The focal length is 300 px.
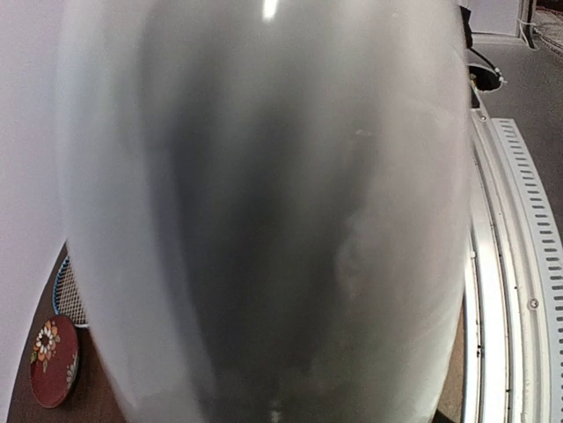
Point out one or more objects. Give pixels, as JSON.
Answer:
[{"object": "tube", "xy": [263, 211]}]

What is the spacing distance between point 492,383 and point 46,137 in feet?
2.749

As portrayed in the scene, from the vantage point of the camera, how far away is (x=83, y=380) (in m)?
0.314

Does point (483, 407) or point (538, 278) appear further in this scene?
point (538, 278)

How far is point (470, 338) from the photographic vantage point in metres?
0.225

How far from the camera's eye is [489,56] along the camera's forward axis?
0.438m

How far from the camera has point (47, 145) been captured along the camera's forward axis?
0.487 meters

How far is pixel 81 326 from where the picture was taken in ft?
1.186

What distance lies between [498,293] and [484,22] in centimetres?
63.2

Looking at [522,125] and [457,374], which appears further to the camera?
[522,125]

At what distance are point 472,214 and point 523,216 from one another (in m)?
0.066

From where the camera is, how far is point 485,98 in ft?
1.249

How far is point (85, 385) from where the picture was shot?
0.309 m

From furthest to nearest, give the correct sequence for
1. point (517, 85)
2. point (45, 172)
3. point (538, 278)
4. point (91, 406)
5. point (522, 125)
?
point (45, 172), point (517, 85), point (522, 125), point (91, 406), point (538, 278)

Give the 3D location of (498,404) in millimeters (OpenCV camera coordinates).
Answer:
(185, 162, 181)

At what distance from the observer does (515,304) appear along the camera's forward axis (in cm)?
22.3

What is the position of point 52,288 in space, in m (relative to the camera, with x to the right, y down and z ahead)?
(-0.466, 0.134, 0.445)

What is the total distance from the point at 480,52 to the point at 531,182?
0.356 meters
